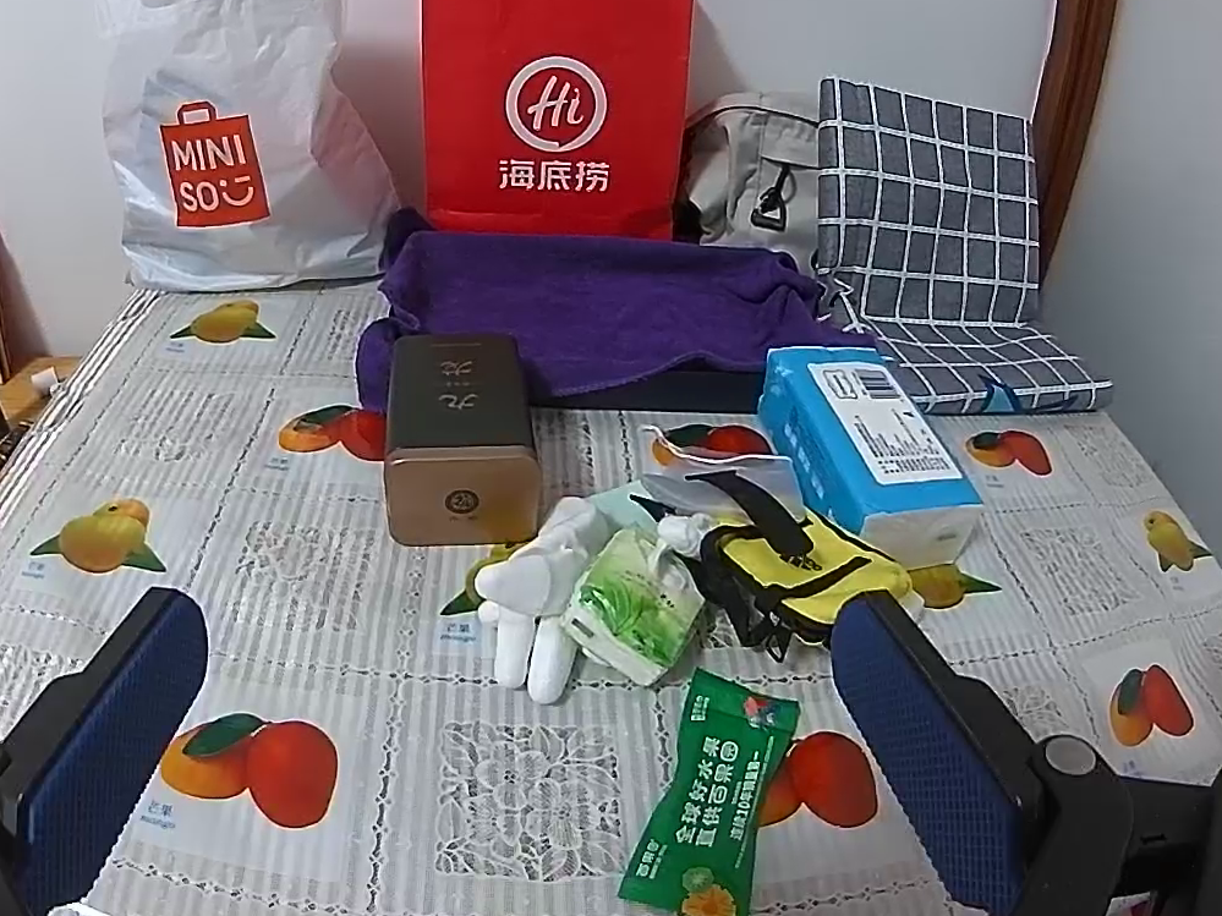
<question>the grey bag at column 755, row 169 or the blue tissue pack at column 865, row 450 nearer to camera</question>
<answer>blue tissue pack</answer>
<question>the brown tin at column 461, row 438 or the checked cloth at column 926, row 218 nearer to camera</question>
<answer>brown tin</answer>
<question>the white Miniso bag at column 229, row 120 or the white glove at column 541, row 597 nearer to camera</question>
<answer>white glove</answer>
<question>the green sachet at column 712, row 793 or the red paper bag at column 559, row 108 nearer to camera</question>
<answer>green sachet</answer>
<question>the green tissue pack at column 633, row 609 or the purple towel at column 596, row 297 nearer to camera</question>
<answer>green tissue pack</answer>
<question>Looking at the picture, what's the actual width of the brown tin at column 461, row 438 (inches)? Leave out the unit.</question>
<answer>3.1</answer>
